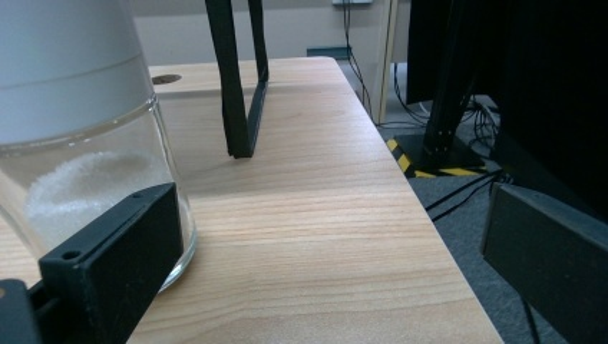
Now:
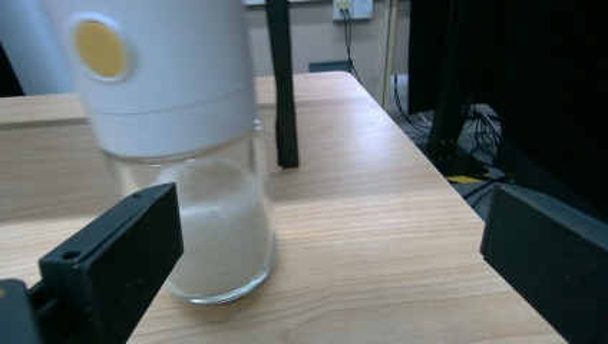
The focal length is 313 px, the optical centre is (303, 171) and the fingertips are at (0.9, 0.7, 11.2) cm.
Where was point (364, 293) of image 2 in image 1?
[282, 300]
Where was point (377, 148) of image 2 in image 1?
[340, 139]
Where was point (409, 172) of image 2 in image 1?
[366, 166]
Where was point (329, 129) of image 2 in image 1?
[294, 117]
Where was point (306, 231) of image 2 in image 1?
[238, 228]
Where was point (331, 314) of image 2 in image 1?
[239, 323]
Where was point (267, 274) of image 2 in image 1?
[179, 275]
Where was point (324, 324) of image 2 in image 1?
[229, 335]
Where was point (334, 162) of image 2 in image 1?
[291, 153]
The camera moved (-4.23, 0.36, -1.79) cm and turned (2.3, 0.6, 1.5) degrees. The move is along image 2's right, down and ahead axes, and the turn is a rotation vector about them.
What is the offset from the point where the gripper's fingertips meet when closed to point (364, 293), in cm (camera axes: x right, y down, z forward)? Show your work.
Match in image 1: (282, 300)
Lens distortion: small
With the camera's turn undone = (282, 300) rotated by (-2.3, -0.6, -1.5) degrees = (282, 316)
Disparity in x = 282 - 364 = -82 px
Pixels from centre = 282 - 303 = -21 px
Depth = (focal length * move right - pixels from centre * move ahead) / disparity = (313 * (-4.23) - (-21) * (-1.79)) / (-82) = (-1323.99 - 37.59) / (-82) = -1361.58 / (-82) = 16.6 cm
Right of the camera = (x - centre x) * depth / focal length = (364 - 303) * 16.6 / 313 = 3.2 cm
Down from the camera = (y - centre y) * depth / focal length = (293 - 171) * 16.6 / 313 = 6.5 cm
From the fingertips = (right, down, depth) - fingertips = (3.2, 6.5, 16.6) - (0.9, 0.7, 11.2) = (2.3, 5.8, 5.4) cm
Is that point where the fingertips would close? no
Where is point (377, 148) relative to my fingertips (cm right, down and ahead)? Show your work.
Match in image 1: (340, 139)
Lens distortion: small
With the camera's turn undone = (340, 139) rotated by (-2.3, -0.6, -1.5) degrees = (336, 151)
Disparity in x = 336 - 377 = -41 px
Pixels from centre = 336 - 303 = 33 px
Depth = (focal length * move right - pixels from centre * move ahead) / disparity = (313 * (-4.23) - 33 * (-1.79)) / (-41) = (-1323.99 - (-59.07)) / (-41) = -1264.92 / (-41) = 30.9 cm
Right of the camera = (x - centre x) * depth / focal length = (377 - 303) * 30.9 / 313 = 7.3 cm
Down from the camera = (y - centre y) * depth / focal length = (148 - 171) * 30.9 / 313 = -2.3 cm
From the fingertips = (right, down, depth) - fingertips = (7.3, -2.3, 30.9) - (0.9, 0.7, 11.2) = (6.4, -3.0, 19.7) cm
Is that point where the fingertips would close? no
